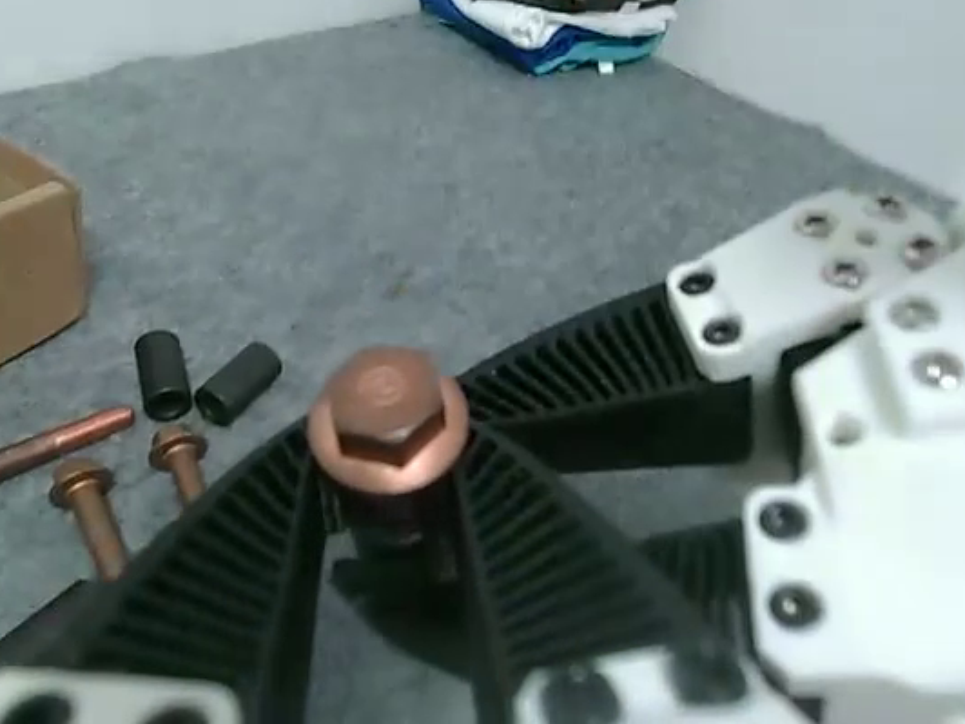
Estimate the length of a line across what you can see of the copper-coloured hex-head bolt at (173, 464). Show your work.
Physical size ≈ 1.9 cm
Opposite edges: (148, 462), (201, 467)
Apparent size = √((201 − 148)² + (467 − 462)²) = 53 px
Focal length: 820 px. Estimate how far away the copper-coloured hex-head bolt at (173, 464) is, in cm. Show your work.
Depth = focal length × physical size / apparent size = 820 × 1.9 / 53 = 29.4 cm
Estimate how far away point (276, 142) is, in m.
0.493
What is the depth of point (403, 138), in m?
0.525
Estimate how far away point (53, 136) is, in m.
0.455
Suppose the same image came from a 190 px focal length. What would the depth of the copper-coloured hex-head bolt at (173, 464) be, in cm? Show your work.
Depth = focal length × physical size / apparent size = 190 × 1.9 / 53 = 6.8 cm
